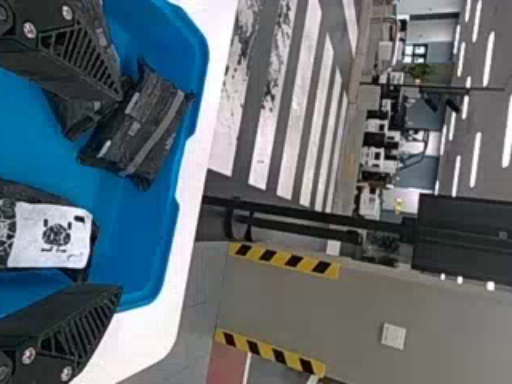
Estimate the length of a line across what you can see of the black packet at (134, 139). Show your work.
Real size ≈ 11.6 cm
Edges: (113, 172), (170, 83)
Size in pixels = √((170 - 113)² + (172 - 83)²) = 106 px
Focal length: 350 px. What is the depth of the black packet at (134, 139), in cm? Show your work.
Depth = focal length × real size / size in pixels = 350 × 11.6 / 106 = 38.3 cm
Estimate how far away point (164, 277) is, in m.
0.405
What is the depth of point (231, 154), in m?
2.382
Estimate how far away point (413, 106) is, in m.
9.367
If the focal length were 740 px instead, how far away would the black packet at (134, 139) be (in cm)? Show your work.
Depth = focal length × real size / size in pixels = 740 × 11.6 / 106 = 81.0 cm
